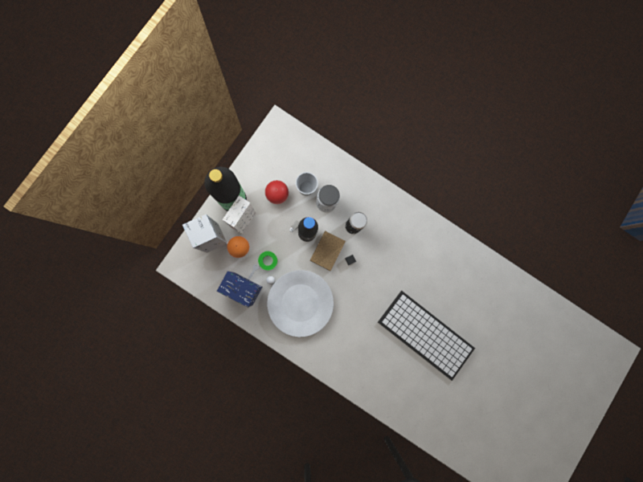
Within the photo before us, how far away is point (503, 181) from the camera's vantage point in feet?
6.91

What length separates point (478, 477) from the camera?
53.30 inches

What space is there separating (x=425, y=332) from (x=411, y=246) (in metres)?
0.28

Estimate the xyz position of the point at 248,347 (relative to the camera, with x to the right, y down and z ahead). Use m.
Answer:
(-0.332, 0.487, 1.955)

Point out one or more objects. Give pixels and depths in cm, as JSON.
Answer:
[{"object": "can", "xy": [356, 222], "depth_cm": 127.7}, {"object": "jar", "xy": [328, 198], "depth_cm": 129.1}, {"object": "box", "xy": [204, 234], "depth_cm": 119.3}]

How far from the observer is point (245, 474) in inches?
74.74

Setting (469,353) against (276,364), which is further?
(276,364)

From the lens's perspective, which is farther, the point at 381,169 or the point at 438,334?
the point at 381,169

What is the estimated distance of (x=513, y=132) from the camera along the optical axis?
84.06 inches

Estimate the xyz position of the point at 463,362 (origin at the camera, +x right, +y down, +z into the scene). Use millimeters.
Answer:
(456, 391, 1374)

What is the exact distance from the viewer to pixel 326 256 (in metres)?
1.38

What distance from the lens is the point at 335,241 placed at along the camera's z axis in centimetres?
138.1

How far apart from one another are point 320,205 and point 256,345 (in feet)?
2.98

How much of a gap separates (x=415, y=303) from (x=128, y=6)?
77.24 inches

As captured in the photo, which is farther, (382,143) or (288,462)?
(382,143)

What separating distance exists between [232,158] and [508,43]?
1514 millimetres

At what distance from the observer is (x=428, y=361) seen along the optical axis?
1.37m

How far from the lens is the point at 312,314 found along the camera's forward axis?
1371mm
